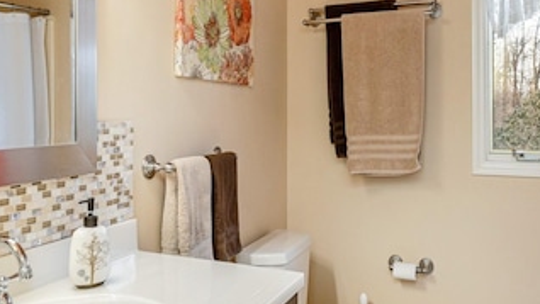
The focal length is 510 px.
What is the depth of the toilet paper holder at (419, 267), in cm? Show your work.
Edges: (388, 264), (434, 268)
Real span: about 20.6 cm
Apparent span = sqrt((434 - 388)^2 + (268 - 264)^2) = 46 px
Distance = focal length * real span / apparent span = 510 * 20.6 / 46 = 228.4 cm
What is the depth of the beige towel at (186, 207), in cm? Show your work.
Edges: (186, 156), (187, 256)
Real span: about 30.0 cm
Apparent span = sqrt((187 - 186)^2 + (256 - 156)^2) = 100 px
Distance = focal length * real span / apparent span = 510 * 30.0 / 100 = 153.0 cm
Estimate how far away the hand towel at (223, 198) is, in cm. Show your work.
Edges: (219, 148), (227, 261)
Real span: about 37.4 cm
Apparent span = sqrt((227 - 219)^2 + (261 - 148)^2) = 113 px
Distance = focal length * real span / apparent span = 510 * 37.4 / 113 = 168.8 cm
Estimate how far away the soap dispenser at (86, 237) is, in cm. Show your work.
Edges: (88, 198), (88, 288)
Real span: about 20.4 cm
Apparent span = 288 - 198 = 90 px
Distance = focal length * real span / apparent span = 510 * 20.4 / 90 = 115.6 cm
